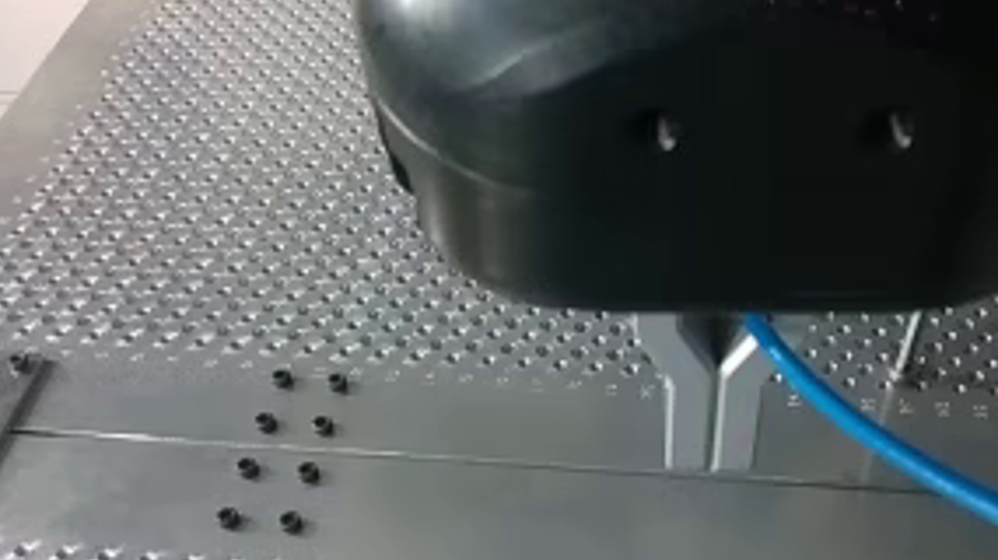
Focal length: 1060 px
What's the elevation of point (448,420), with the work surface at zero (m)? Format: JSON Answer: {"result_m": 0.000}
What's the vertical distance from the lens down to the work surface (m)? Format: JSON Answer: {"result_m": 0.439}
